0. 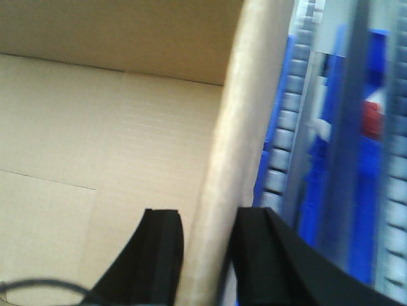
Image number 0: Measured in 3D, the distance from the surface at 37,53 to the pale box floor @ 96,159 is 13.7 centimetres.
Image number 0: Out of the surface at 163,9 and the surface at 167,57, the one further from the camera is the surface at 167,57.
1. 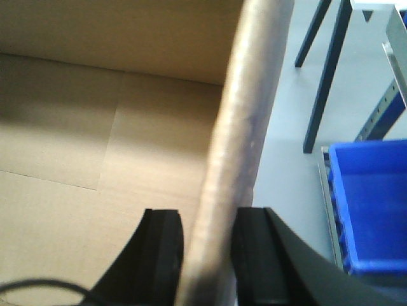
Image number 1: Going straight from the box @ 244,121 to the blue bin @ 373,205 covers 104.1 centimetres.
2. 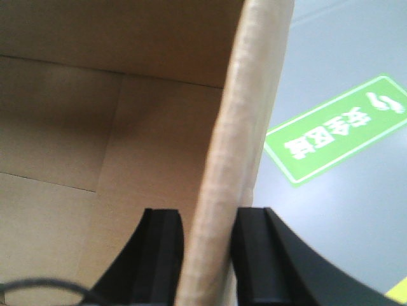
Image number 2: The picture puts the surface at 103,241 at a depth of 31.4 centimetres.
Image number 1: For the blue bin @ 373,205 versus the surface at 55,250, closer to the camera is the surface at 55,250.
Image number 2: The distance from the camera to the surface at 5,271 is 30.4 centimetres.
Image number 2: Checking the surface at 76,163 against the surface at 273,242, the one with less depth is the surface at 273,242.
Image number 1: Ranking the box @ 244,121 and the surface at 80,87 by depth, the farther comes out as the surface at 80,87.
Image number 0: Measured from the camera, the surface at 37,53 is 35.2 centimetres away.
